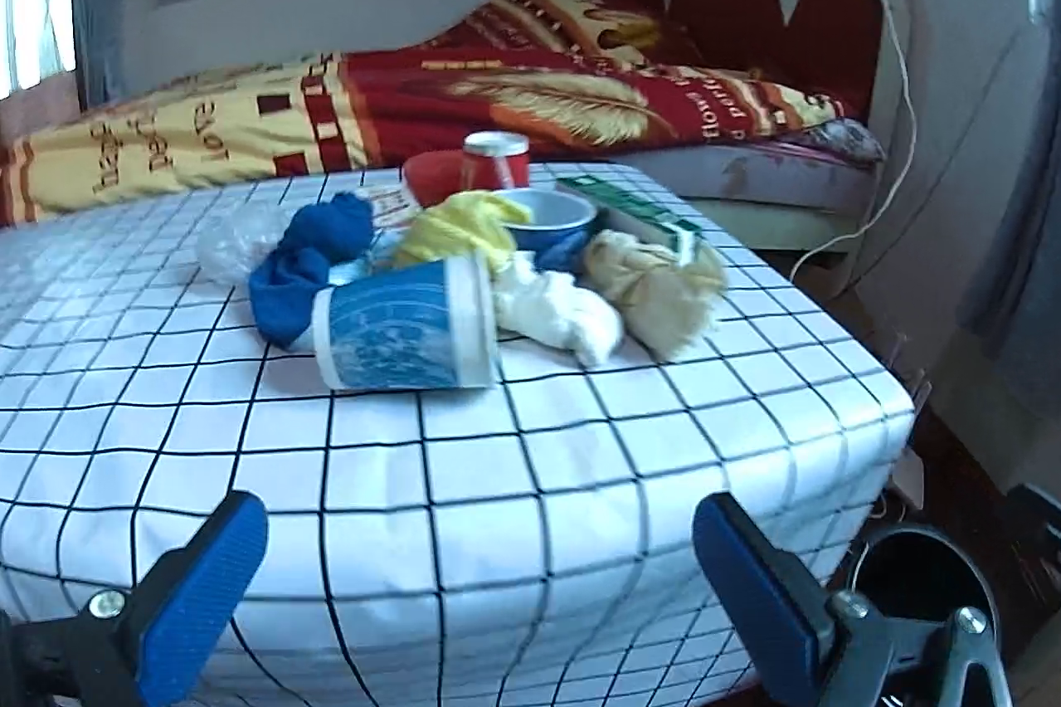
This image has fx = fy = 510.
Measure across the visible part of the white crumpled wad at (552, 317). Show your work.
True span: about 4.3 cm
Endpoints: (539, 343), (573, 278)
Span in the image = sqrt((573 - 539)^2 + (343 - 278)^2) = 73 px
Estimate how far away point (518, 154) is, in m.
0.393
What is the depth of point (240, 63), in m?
1.671
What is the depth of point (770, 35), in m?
1.001
